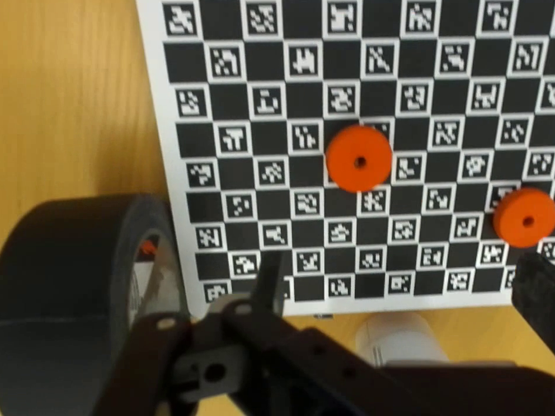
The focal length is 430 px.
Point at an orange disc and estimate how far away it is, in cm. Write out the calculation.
Pixel: (357, 152)
Opposite edges: (326, 158), (392, 158)
Size in pixels = 392 − 326 = 66 px
Real size ≈ 3.6 cm
Depth = focal length × real size / size in pixels = 430 × 3.6 / 66 = 23.5 cm
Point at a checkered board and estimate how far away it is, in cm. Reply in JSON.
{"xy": [522, 89], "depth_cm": 23.7}
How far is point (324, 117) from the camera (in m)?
0.23
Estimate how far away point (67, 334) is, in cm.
16.6
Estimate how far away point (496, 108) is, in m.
0.24
